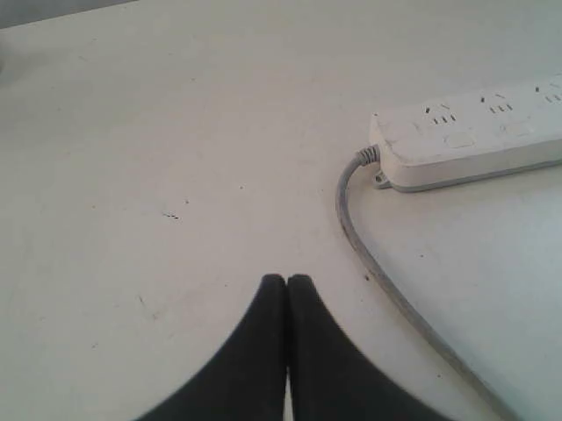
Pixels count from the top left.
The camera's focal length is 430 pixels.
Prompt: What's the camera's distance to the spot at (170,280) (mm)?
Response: 270

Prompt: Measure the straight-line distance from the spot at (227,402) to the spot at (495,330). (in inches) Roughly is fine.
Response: 8

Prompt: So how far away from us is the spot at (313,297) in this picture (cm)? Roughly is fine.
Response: 10

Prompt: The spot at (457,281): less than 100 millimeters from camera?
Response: no

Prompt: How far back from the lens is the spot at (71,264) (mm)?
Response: 287

